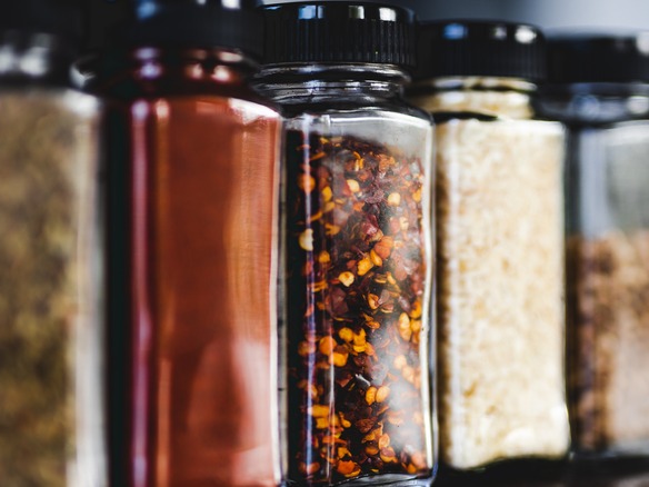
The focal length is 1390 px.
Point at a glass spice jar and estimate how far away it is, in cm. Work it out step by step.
Pixel: (497, 244)
Edges: (483, 23), (507, 457)
Size in pixels = √((507 - 483)² + (457 - 23)²) = 435 px
Physical size ≈ 13.0 cm
Depth = focal length × physical size / size in pixels = 1390 × 13.0 / 435 = 41.5 cm
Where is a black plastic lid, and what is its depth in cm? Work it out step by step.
Pixel: (480, 50)
Edges: (418, 47), (545, 52)
Size in pixels = √((545 - 418)² + (52 - 47)²) = 127 px
Physical size ≈ 3.8 cm
Depth = focal length × physical size / size in pixels = 1390 × 3.8 / 127 = 41.6 cm
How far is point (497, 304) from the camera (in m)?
0.415
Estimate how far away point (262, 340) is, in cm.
37.1
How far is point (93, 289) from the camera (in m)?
0.351
